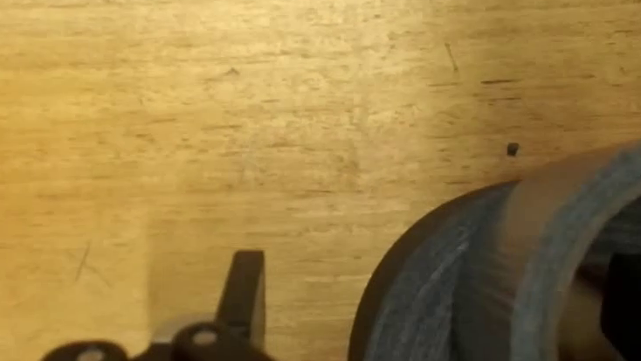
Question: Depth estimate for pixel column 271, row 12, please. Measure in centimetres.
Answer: 22.4

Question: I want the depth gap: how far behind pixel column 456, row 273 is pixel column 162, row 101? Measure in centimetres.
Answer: 4.8

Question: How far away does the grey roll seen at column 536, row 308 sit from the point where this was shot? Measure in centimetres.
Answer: 12.6

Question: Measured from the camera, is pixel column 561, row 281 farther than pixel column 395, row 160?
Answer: No

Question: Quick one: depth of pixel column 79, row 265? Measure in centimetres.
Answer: 21.8

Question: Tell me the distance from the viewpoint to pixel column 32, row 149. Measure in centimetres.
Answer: 22.0

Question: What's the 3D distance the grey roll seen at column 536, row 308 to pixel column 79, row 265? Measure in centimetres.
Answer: 15.5

